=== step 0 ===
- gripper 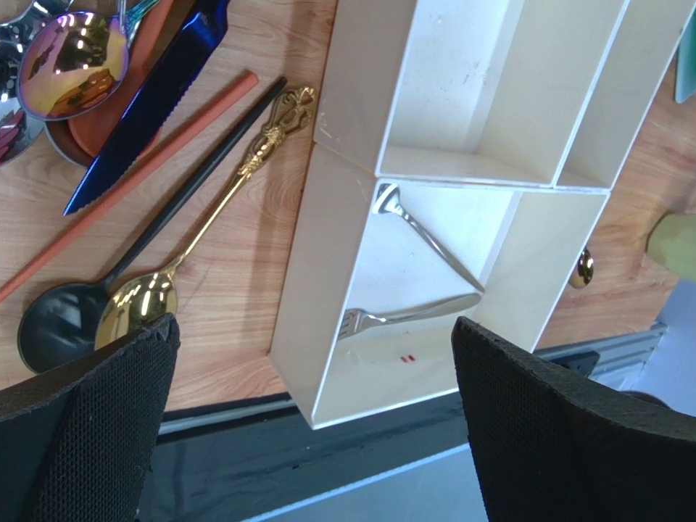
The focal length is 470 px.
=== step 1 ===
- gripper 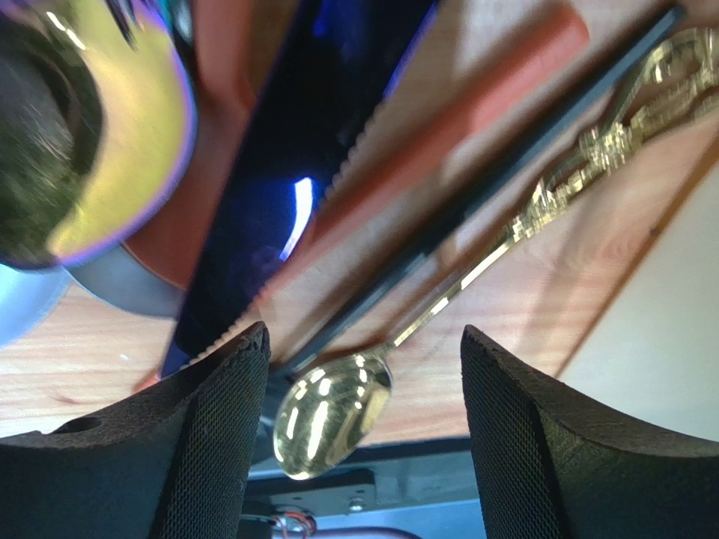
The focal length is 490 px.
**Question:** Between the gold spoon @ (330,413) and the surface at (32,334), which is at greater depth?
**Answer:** the gold spoon @ (330,413)

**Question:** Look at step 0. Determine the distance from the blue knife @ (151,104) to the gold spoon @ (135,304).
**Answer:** about 118 mm

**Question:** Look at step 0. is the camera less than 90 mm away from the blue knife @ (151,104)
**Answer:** no

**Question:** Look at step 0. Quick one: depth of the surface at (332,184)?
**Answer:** about 275 mm

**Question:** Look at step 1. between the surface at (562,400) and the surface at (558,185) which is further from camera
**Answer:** the surface at (558,185)

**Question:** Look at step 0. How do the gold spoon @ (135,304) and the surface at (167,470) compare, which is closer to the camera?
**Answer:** the gold spoon @ (135,304)

